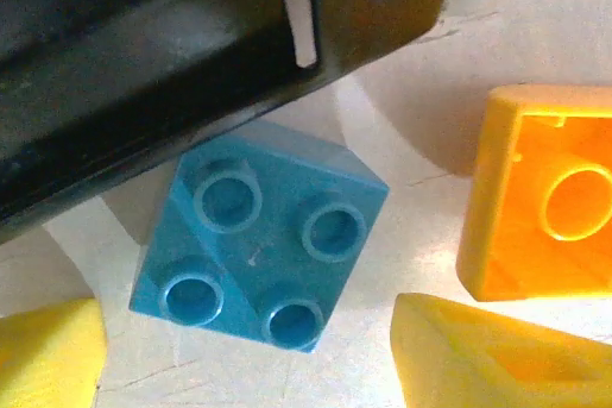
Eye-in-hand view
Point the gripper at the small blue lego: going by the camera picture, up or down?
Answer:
up
